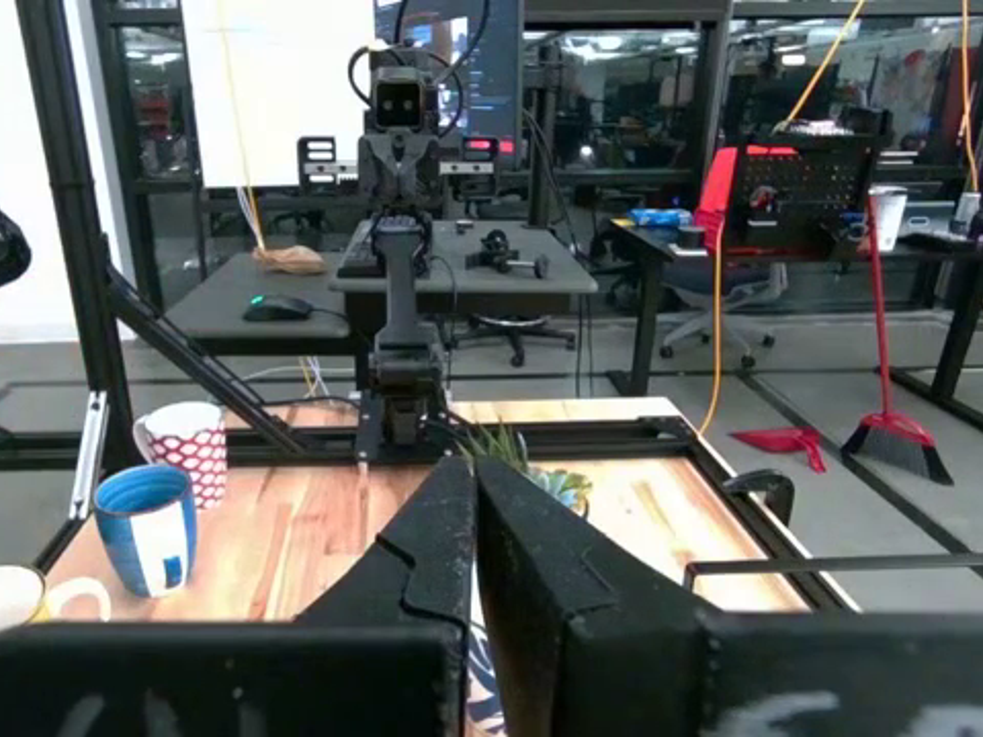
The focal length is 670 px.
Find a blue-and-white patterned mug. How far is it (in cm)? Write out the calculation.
Pixel: (144, 510)
Endpoints: (134, 469), (165, 592)
Size in pixels = √((165 − 134)² + (592 − 469)²) = 127 px
Physical size ≈ 11.7 cm
Distance from the camera = focal length × physical size / size in pixels = 670 × 11.7 / 127 = 61.7 cm
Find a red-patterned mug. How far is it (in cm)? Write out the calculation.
Pixel: (181, 430)
Endpoints: (148, 459), (223, 453)
Size in pixels = √((223 − 148)² + (459 − 453)²) = 75 px
Physical size ≈ 7.9 cm
Distance from the camera = focal length × physical size / size in pixels = 670 × 7.9 / 75 = 70.6 cm
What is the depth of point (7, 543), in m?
1.992
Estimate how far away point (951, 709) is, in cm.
3.6
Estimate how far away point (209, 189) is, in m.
3.111
